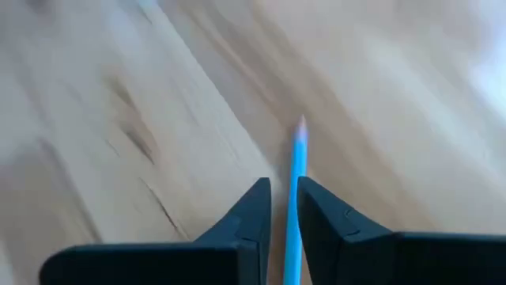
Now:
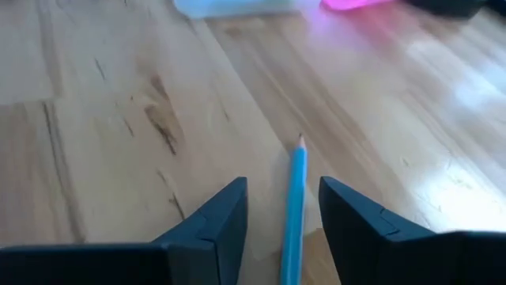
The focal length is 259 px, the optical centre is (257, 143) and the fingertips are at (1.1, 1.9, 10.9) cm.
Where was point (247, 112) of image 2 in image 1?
[210, 106]
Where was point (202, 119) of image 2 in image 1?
[169, 124]
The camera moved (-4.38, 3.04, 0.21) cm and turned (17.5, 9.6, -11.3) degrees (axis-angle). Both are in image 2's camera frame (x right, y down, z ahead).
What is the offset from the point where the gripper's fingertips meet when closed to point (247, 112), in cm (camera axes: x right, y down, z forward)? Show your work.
Match in image 1: (210, 106)
Lens distortion: small
Corrected for the turn = (210, 106) rotated by (-17.5, -9.6, 11.3) degrees = (164, 172)
Disparity in x = 164 - 247 = -83 px
Pixels from centre = 164 - 257 = -93 px
Depth = (focal length * move right - pixels from centre * move ahead) / disparity = (259 * (-4.38) - (-93) * 0.21) / (-83) = (-1134.42 - (-19.53)) / (-83) = -1114.89 / (-83) = 13.4 cm
Right of the camera = (x - centre x) * depth / focal length = (247 - 257) * 13.4 / 259 = -0.5 cm
Down from the camera = (y - centre y) * depth / focal length = (112 - 143) * 13.4 / 259 = -1.6 cm
From the fingertips = (right, down, depth) - fingertips = (-0.5, -1.6, 13.4) - (1.1, 1.9, 10.9) = (-1.6, -3.5, 2.5) cm
Between the fingers? no
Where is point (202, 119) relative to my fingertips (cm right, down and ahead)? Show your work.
Match in image 1: (169, 124)
Lens distortion: small
Corrected for the turn = (169, 124) rotated by (-17.5, -9.6, 11.3) degrees = (113, 182)
Disparity in x = 113 - 202 = -89 px
Pixels from centre = 113 - 257 = -144 px
Depth = (focal length * move right - pixels from centre * move ahead) / disparity = (259 * (-4.38) - (-144) * 0.21) / (-89) = (-1134.42 - (-30.24)) / (-89) = -1104.18 / (-89) = 12.4 cm
Right of the camera = (x - centre x) * depth / focal length = (202 - 257) * 12.4 / 259 = -2.6 cm
Down from the camera = (y - centre y) * depth / focal length = (119 - 143) * 12.4 / 259 = -1.1 cm
From the fingertips = (right, down, depth) - fingertips = (-2.6, -1.1, 12.4) - (1.1, 1.9, 10.9) = (-3.7, -3.0, 1.5) cm
Between the fingers? no
